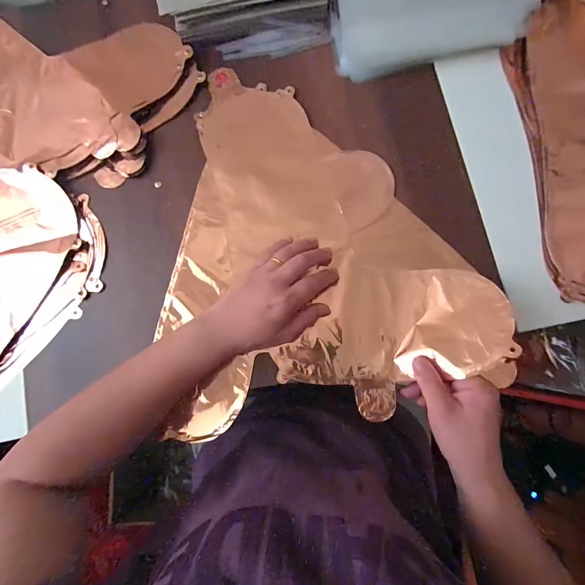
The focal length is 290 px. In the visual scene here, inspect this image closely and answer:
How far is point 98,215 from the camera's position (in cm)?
37.2

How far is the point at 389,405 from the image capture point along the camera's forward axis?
0.312m

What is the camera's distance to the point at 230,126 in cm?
37.6

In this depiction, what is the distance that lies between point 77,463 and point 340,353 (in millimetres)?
256

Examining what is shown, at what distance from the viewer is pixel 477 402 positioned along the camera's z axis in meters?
0.262

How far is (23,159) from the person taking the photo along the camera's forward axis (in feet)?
1.276

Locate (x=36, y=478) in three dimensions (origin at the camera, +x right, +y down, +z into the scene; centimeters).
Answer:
(-19.4, 14.2, 22.8)

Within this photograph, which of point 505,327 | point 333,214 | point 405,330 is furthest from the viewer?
point 333,214

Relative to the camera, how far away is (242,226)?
362mm

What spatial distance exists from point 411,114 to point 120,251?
0.399m

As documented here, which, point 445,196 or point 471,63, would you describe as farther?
point 471,63

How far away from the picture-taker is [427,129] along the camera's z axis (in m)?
0.361

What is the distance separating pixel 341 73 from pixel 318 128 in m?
0.081

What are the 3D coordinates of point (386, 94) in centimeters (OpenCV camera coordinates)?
(12.1, -25.3, 37.8)

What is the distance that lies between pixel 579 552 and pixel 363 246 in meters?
0.805

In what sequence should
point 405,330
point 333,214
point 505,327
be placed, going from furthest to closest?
point 333,214 → point 405,330 → point 505,327

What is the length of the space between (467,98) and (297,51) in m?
0.239

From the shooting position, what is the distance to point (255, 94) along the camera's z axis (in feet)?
1.260

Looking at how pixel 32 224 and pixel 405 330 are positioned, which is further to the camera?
pixel 32 224

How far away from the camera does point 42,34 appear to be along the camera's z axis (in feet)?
1.416

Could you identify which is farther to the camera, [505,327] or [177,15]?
[177,15]

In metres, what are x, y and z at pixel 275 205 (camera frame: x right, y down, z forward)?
(-0.020, -0.106, 0.362)

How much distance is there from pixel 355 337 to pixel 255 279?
133 mm
